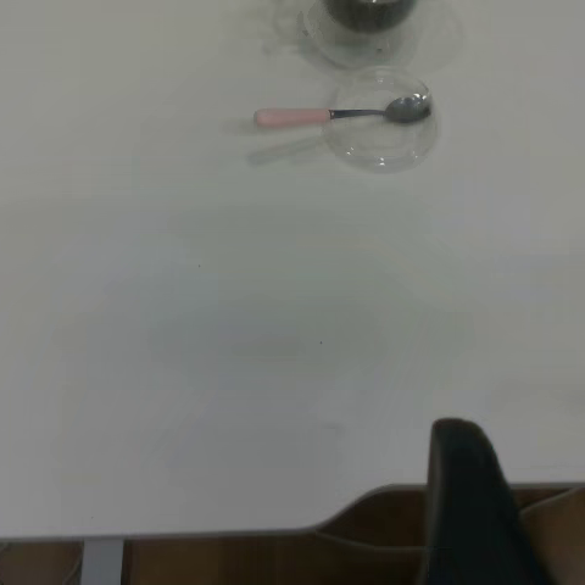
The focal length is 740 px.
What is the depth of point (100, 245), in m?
0.53
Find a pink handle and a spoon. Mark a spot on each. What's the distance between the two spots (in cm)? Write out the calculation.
Pink handle: at (267, 118), depth ≈ 57.3 cm
Spoon: at (406, 110), depth ≈ 57.9 cm
Gap in the image plane ≈ 10.7 cm
Depth gap = 57.9 − 57.3 = 0.6 cm
Total distance = √(gap in the image plane² + depth gap²) = √(10.7² + 0.6²) = 10.7 cm
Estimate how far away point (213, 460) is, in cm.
46.7
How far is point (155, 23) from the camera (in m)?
0.61
